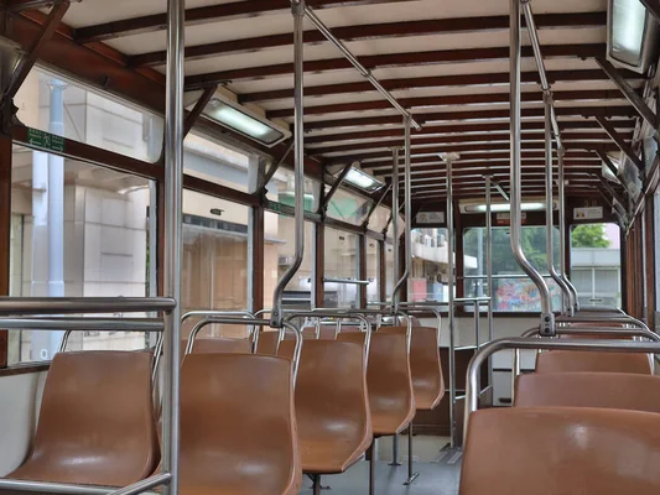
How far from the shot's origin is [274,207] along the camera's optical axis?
6356mm

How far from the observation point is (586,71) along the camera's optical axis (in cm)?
473

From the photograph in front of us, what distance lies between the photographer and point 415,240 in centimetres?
1062

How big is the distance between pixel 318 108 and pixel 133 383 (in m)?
3.57

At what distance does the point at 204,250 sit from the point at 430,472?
2.28m

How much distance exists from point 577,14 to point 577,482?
303 cm

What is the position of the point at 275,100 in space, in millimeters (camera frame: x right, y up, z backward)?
(-404, 1088, -5492)

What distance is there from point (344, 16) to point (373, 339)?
174cm

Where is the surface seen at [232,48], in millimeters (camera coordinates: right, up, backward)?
(-557, 1132, -4220)

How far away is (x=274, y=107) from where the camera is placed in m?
5.85

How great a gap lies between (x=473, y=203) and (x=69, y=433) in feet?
27.2

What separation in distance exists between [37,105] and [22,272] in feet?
2.78

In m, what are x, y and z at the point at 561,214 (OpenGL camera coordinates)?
(1.78, 0.25, -5.67)

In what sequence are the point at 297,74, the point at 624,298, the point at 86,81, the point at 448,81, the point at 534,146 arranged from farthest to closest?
1. the point at 624,298
2. the point at 534,146
3. the point at 448,81
4. the point at 86,81
5. the point at 297,74

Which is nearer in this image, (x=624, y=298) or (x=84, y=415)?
(x=84, y=415)

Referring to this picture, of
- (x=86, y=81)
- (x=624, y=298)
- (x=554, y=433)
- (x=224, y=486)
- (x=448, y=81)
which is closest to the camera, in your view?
(x=554, y=433)

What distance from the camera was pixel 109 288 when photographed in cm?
449

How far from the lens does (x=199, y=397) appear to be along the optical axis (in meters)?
2.36

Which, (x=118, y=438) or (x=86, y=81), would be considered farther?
(x=86, y=81)

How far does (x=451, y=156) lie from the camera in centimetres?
620

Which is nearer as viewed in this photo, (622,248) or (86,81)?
(86,81)

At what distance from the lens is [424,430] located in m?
7.35

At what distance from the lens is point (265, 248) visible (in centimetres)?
630
